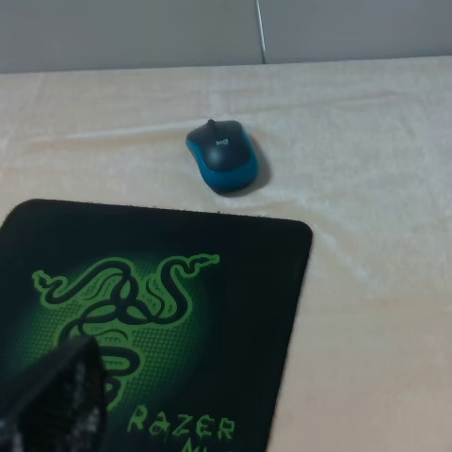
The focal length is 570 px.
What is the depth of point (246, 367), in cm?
40.4
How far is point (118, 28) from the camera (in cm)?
63.3
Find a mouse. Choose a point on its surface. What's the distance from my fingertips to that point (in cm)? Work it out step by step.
Where the fingertips would meet: pixel (321, 375), depth ≈ 12.0 cm
Mouse: pixel (220, 146), depth ≈ 51.0 cm
Forward = object depth - fingertip depth = 51.0 - 12.0 = 39.0 cm
Right of the fingertips ≈ -7.6 cm
Down from the fingertips ≈ -10.6 cm
Straight-line distance = sqrt(forward^2 + right^2 + down^2) = sqrt(39.0^2 + (-7.6)^2 + (-10.6)^2) = 41.1 cm
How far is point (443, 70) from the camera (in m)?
0.64
